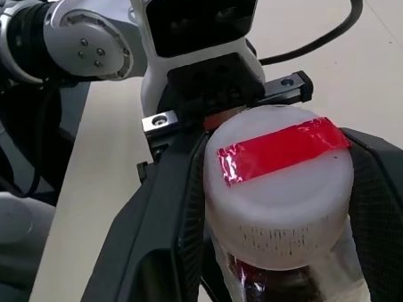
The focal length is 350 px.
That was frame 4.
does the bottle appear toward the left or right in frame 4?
Right
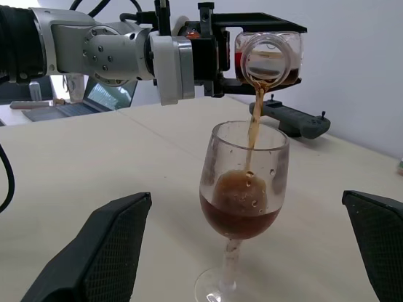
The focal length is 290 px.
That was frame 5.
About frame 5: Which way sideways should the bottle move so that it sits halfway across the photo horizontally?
Left
